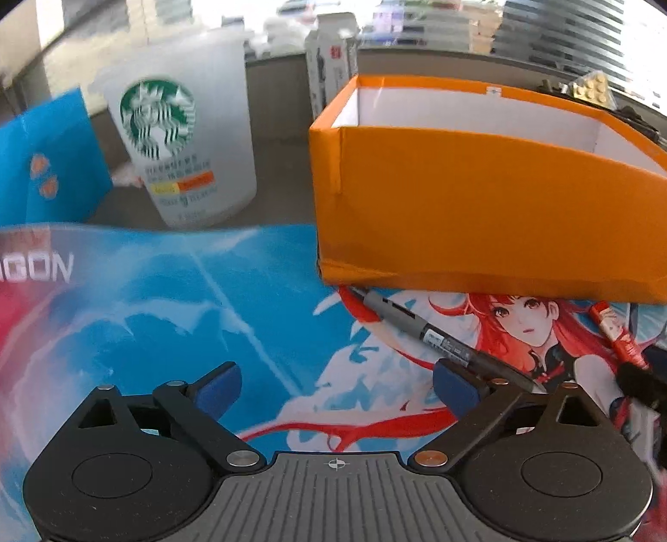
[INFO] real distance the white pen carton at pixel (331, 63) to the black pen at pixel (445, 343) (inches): 14
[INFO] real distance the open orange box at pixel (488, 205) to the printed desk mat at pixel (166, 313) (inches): 8
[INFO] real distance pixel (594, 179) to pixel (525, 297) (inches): 4
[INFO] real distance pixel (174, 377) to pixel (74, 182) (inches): 15
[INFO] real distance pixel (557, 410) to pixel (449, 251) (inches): 4
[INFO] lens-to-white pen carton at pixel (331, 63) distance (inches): 13
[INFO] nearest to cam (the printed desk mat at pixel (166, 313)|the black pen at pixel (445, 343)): black pen
